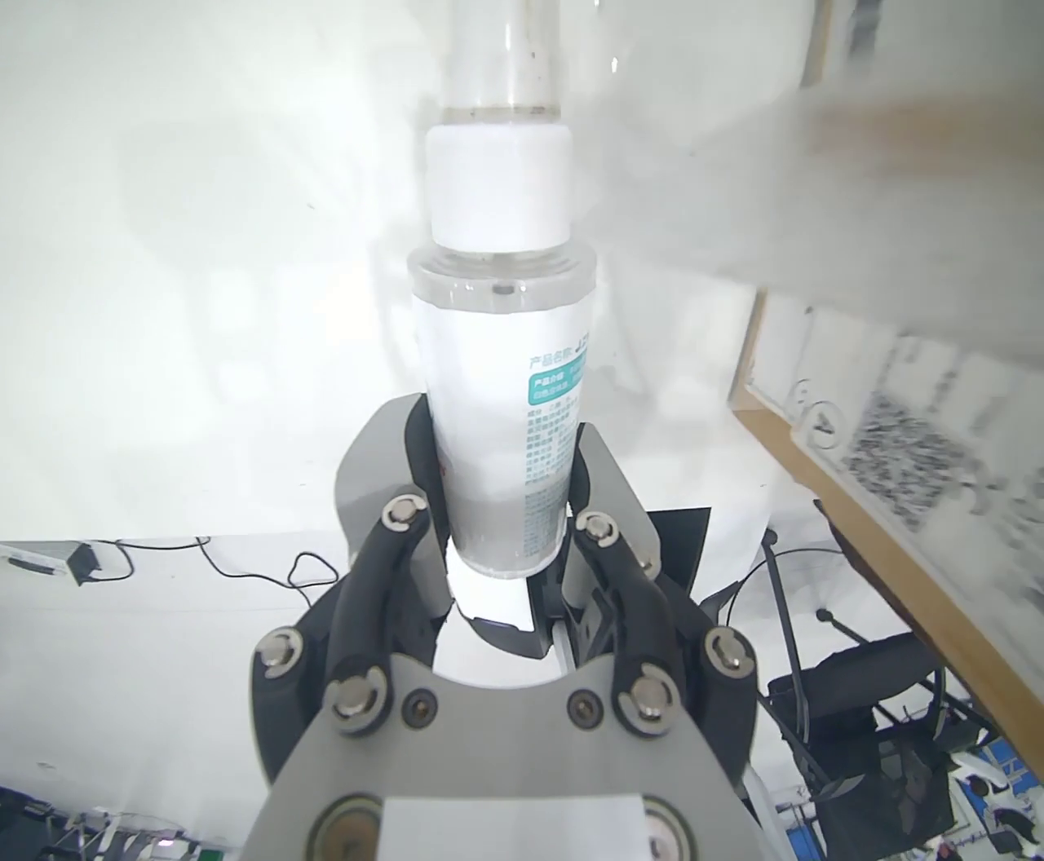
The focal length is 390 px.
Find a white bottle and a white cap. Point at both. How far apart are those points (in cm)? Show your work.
White bottle: pixel (502, 294), depth ≈ 7.2 cm
White cap: pixel (498, 180), depth ≈ 6.5 cm
Gap in the image plane ≈ 1.7 cm
Depth gap = 7.2 - 6.5 = 0.7 cm
Straight-line distance = √(gap in the image plane² + depth gap²) = √(1.7² + 0.7²) = 1.8 cm
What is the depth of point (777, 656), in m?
1.54
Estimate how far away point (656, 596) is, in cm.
7.5
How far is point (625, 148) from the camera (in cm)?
11.6
